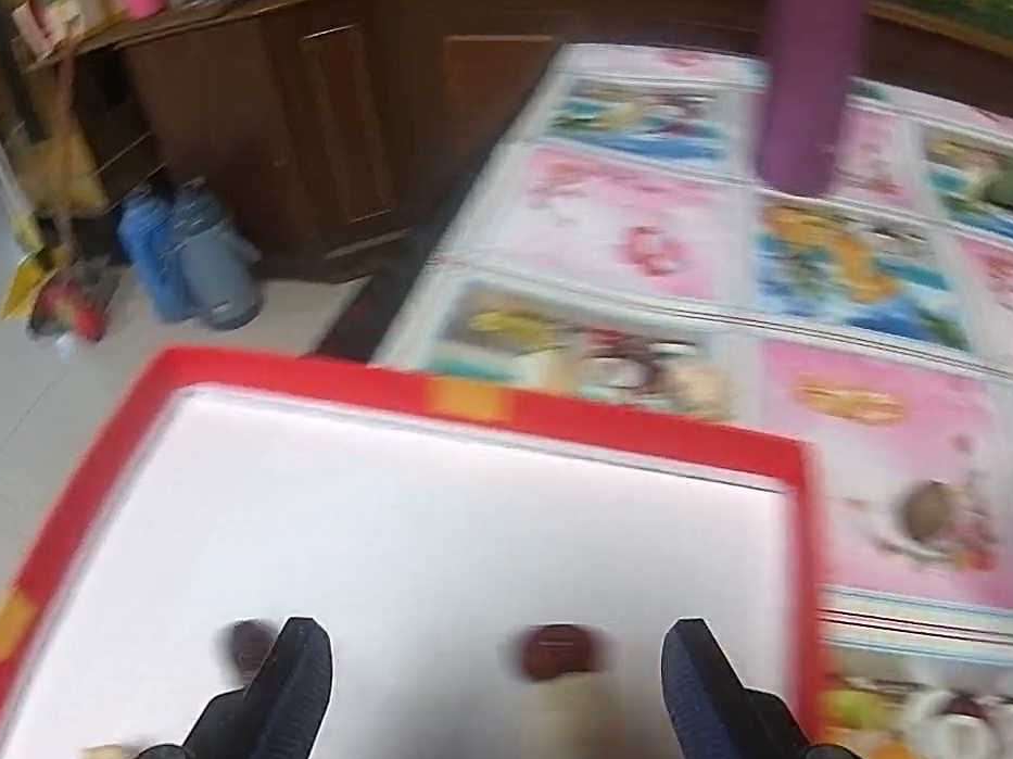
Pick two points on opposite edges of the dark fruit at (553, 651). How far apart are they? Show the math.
Physical size ≈ 2.6 cm
Opposite edges: (514, 657), (602, 645)
Size in the image = √((602 - 514)² + (657 - 645)²) = 89 px
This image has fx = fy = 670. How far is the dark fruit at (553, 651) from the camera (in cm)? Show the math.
Distance = focal length × physical size / size in the image = 670 × 2.6 / 89 = 19.6 cm
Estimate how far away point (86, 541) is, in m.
0.224
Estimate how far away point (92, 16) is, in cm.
119.2
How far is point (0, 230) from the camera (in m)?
2.236
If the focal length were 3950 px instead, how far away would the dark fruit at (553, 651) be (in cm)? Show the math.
Distance = focal length × physical size / size in the image = 3950 × 2.6 / 89 = 115.4 cm
